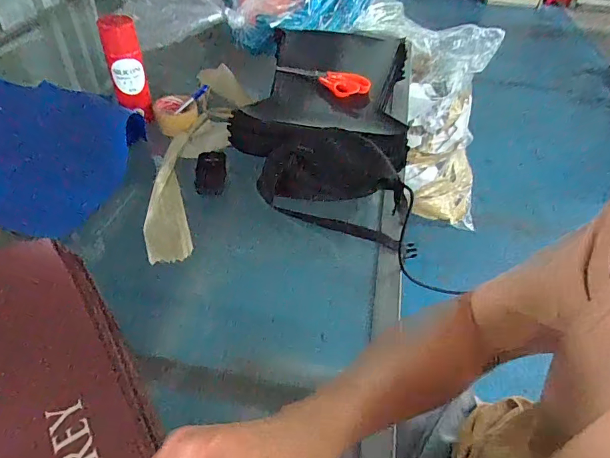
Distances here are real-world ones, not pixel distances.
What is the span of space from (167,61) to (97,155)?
0.401 meters

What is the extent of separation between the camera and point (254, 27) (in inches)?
42.84

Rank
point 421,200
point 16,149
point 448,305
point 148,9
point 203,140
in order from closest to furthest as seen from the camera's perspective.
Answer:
point 448,305
point 203,140
point 16,149
point 148,9
point 421,200

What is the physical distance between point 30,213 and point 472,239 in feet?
5.283

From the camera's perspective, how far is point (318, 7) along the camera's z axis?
1.132 m

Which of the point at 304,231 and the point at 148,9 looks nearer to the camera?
the point at 304,231

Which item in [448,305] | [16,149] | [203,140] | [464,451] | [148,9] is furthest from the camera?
[148,9]

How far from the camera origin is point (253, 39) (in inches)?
43.54

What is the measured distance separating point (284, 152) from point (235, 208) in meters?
0.129

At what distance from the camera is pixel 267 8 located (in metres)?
1.082

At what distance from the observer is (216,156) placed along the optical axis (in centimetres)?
81.0

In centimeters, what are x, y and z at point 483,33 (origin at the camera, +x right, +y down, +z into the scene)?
(58.8, -64.5, 138.1)

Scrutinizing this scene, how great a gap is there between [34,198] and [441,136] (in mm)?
1289

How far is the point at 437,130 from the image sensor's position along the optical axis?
1.521m

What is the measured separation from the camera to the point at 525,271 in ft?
1.181

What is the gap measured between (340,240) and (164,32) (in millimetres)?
808

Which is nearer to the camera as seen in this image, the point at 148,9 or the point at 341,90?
the point at 341,90

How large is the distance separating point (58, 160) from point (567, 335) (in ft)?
3.296

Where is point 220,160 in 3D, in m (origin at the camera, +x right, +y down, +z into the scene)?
(-0.162, -0.132, 0.807)

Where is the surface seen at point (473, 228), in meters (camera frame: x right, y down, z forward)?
(0.714, -0.004, 1.777)

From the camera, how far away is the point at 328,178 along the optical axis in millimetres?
733

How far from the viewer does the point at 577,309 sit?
302mm

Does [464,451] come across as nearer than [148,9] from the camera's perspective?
Yes
